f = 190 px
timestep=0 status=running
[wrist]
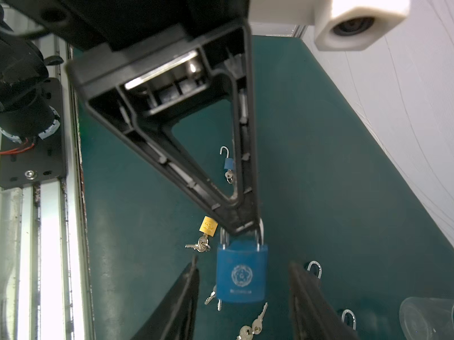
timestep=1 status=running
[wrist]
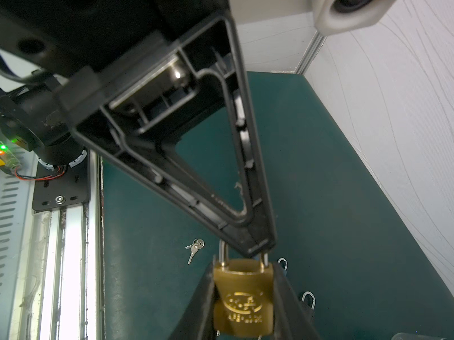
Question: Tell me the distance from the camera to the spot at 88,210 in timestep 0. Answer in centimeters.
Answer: 30.4 cm

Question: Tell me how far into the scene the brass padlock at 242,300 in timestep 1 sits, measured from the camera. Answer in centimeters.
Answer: 7.6 cm

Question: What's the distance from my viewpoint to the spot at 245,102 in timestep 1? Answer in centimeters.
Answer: 6.3 cm

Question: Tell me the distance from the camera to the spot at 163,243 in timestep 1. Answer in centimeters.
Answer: 35.1 cm

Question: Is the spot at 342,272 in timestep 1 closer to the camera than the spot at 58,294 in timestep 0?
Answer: no

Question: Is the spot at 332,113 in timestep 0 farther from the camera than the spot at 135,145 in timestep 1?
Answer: yes

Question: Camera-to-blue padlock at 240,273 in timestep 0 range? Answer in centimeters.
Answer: 9.0 cm

